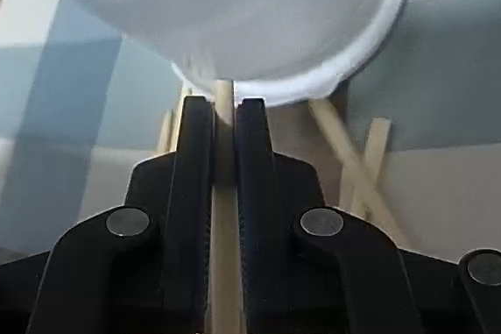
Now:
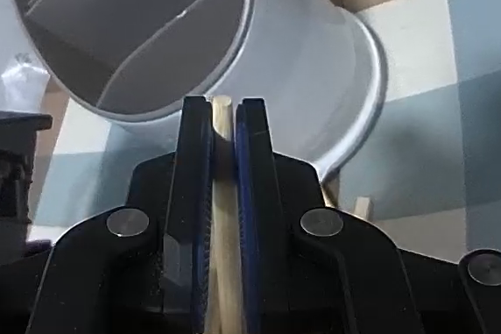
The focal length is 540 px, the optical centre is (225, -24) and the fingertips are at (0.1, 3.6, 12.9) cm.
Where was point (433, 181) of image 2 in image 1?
[469, 104]
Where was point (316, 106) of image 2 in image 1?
out of view
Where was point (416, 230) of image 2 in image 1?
[448, 166]
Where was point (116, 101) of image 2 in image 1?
out of view
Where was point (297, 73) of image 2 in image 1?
out of view
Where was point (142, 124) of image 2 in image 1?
out of view
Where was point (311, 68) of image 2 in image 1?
out of view
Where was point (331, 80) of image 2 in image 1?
out of view
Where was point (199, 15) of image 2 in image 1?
out of view
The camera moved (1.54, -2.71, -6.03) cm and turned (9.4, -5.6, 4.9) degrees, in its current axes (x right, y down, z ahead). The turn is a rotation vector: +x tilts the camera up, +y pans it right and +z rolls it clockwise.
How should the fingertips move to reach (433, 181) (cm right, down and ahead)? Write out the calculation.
Match in image 1: (469, 104)
Lens distortion: noticeable, but triangulation still works here
Corrected for the turn = (469, 104) rotated by (-9.4, 5.6, -4.9) degrees = (567, 185)
Parallax in x = 567 - 433 = 134 px
Pixels from centre = 567 - 225 = 342 px
Depth = (focal length × move right - pixels from centre × move ahead) / parallax = (540 × 1.54 - 342 × (-6.03)) / 134 = (831.6 - (-2062.26)) / 134 = 2893.86 / 134 = 21.6 cm
Right of the camera ≈ 9.3 cm
Down from the camera ≈ 9.1 cm
Offset = (right, down, depth) - fingertips = (9.3, 9.1, 21.6) - (0.1, 3.6, 12.9) = (9.2, 5.5, 8.7) cm
Between the fingers? no
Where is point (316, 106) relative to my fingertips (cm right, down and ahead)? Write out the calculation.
Match in image 1: out of view, so can't triangulate
Estimated depth ≈ 22.9 cm
Right of the camera ≈ 4.0 cm
Down from the camera ≈ 5.7 cm
Offset = (right, down, depth) - fingertips = (4.0, 5.7, 22.9) - (0.1, 3.6, 12.9) = (3.9, 2.1, 10.0) cm
Between the fingers? no
